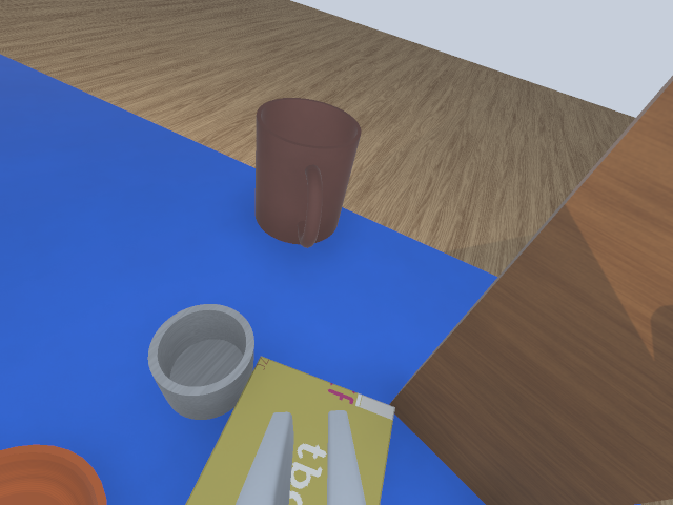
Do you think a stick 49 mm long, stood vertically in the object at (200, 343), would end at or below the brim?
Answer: no
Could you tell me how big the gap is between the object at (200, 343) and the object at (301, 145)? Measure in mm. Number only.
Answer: 69
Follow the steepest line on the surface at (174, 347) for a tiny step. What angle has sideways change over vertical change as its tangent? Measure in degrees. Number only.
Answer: 1
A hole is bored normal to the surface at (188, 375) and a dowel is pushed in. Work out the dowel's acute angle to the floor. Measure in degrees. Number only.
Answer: 90
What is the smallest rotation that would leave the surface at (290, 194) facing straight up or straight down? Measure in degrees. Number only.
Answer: 90
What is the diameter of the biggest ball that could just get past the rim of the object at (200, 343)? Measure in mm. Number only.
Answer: 42
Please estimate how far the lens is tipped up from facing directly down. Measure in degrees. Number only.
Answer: 45
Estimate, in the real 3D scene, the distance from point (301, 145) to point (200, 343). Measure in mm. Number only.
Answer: 139
